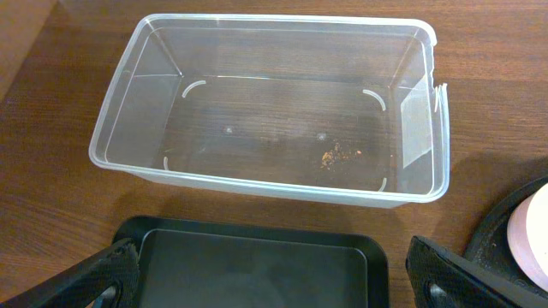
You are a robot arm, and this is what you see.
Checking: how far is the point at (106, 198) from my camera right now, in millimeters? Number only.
340

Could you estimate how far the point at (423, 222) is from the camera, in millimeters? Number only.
298

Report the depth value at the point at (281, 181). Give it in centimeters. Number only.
32.8

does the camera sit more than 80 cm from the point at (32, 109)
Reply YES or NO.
NO

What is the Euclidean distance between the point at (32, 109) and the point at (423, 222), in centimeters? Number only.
54.5

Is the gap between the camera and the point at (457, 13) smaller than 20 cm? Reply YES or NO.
NO

